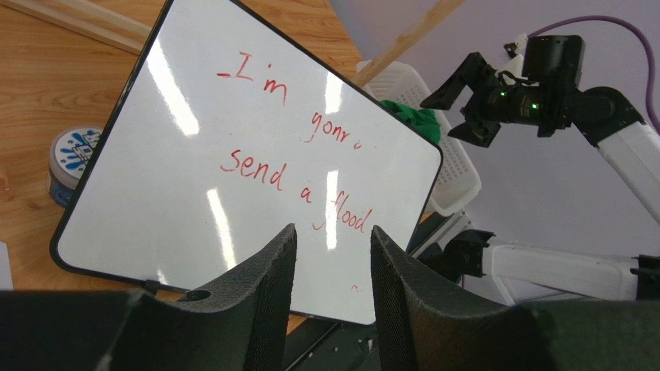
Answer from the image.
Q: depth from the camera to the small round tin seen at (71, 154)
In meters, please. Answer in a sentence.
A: Measured from the camera, the small round tin seen at (71, 154) is 0.302 meters away.
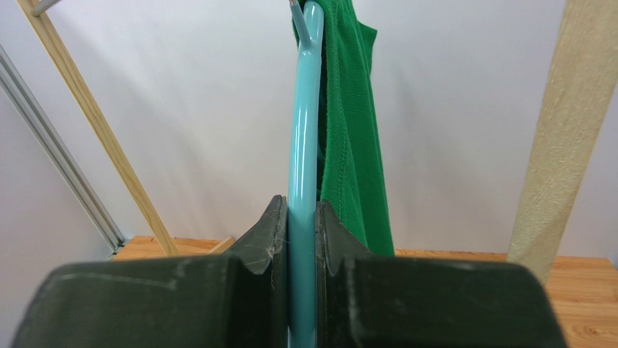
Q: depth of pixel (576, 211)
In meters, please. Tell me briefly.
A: Measured from the camera, pixel (576, 211) is 0.537 meters away.
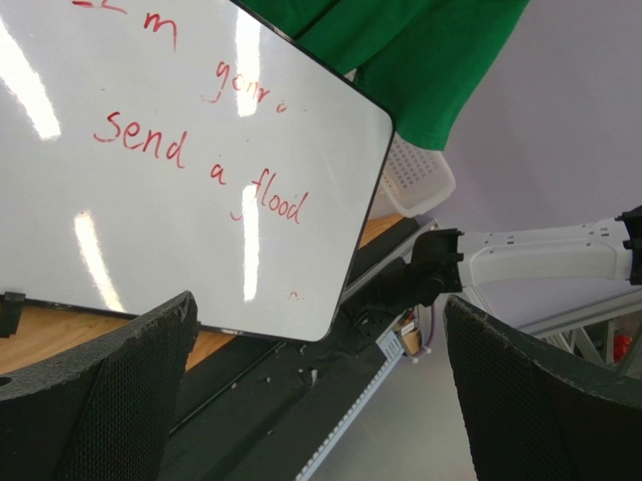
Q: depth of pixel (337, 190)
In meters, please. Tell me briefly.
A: Measured from the camera, pixel (337, 190) is 0.499 meters away.
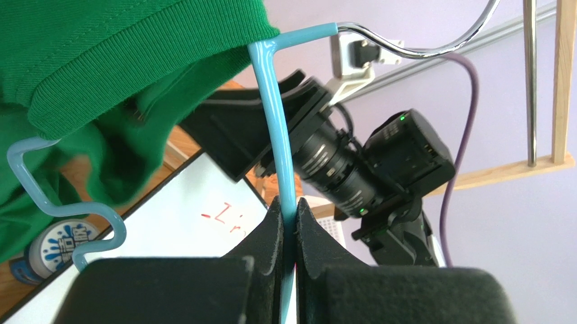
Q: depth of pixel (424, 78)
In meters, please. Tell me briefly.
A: Measured from the camera, pixel (424, 78) is 0.894 meters away.
